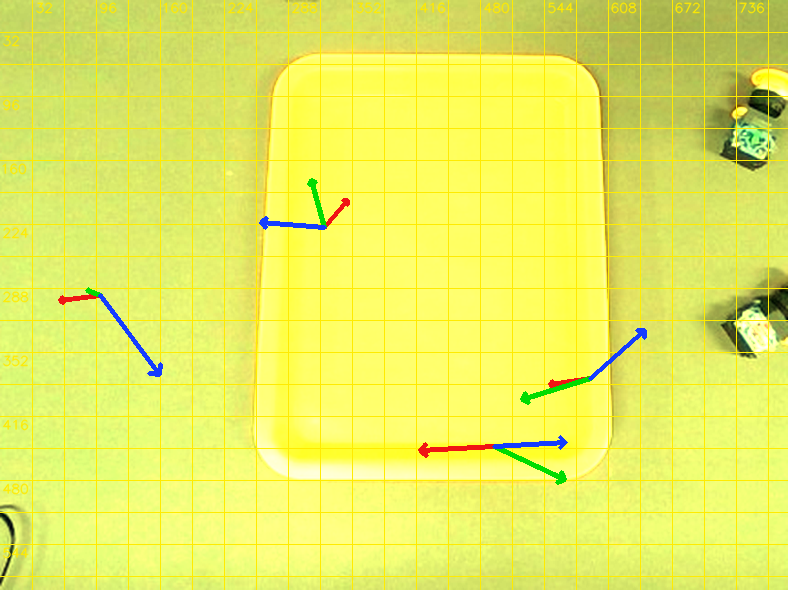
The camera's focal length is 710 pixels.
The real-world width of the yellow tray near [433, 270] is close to 26.8 cm.
